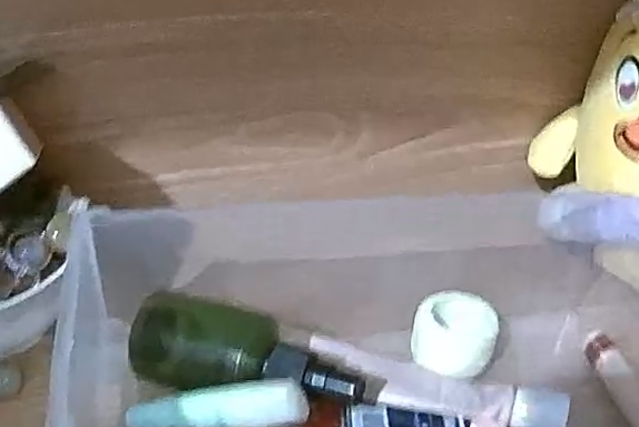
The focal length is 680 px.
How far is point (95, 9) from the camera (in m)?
0.296
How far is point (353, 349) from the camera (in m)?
0.304
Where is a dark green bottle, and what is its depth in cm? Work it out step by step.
Position in the image: (184, 343)
Edge pixels: (131, 329), (363, 383)
Size in the image = sqrt((363 - 131)^2 + (383 - 329)^2) = 238 px
Actual size ≈ 9.4 cm
Depth = focal length * actual size / size in the image = 680 * 9.4 / 238 = 26.9 cm
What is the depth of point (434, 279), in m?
0.330
